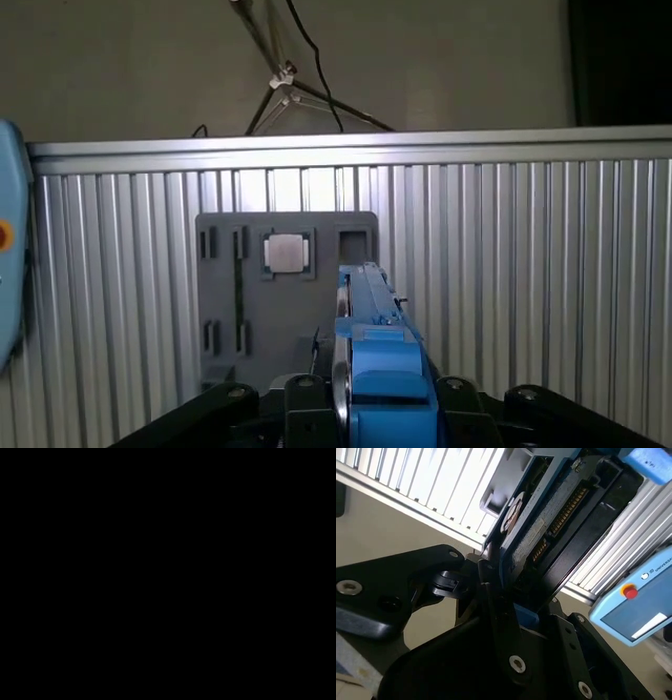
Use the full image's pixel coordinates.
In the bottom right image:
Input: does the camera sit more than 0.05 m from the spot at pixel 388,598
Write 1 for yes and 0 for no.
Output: 1
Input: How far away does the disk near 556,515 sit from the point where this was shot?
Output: 0.099 m
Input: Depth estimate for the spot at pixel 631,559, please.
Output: 0.513 m
